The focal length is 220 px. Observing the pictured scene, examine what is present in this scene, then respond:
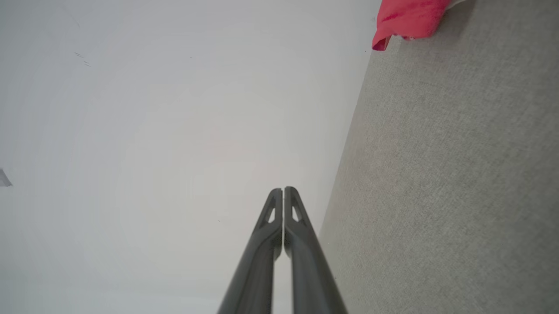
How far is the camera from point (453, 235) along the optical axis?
0.522 feet

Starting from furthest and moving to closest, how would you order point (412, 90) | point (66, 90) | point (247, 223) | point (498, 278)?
point (247, 223) → point (66, 90) → point (412, 90) → point (498, 278)

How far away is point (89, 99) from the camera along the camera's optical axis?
1.716 feet

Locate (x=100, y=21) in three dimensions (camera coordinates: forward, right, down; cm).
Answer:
(44.9, -38.9, -29.4)

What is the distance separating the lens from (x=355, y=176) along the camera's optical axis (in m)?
0.351

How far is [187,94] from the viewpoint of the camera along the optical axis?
0.534 meters

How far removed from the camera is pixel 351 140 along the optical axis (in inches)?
15.08

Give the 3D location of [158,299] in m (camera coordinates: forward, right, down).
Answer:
(0.862, -0.496, 0.598)

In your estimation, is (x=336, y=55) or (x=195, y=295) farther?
(x=195, y=295)

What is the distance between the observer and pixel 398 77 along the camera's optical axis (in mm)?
249

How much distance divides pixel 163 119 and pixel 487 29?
0.612 metres

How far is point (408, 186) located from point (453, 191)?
5.2 centimetres

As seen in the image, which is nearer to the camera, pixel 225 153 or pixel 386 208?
pixel 386 208

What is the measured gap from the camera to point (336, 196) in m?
0.446

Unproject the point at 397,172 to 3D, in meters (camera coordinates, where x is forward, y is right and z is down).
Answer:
(0.236, 0.131, 0.018)

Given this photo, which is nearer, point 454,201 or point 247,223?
point 454,201

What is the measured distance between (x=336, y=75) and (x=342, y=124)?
0.441 ft

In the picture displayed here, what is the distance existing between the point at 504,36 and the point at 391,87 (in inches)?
5.31

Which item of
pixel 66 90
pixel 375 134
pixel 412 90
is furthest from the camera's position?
pixel 66 90

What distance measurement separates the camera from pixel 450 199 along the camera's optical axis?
16.4cm

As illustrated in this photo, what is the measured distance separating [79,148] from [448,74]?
0.809 metres

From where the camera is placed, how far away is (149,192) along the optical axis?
0.657 meters
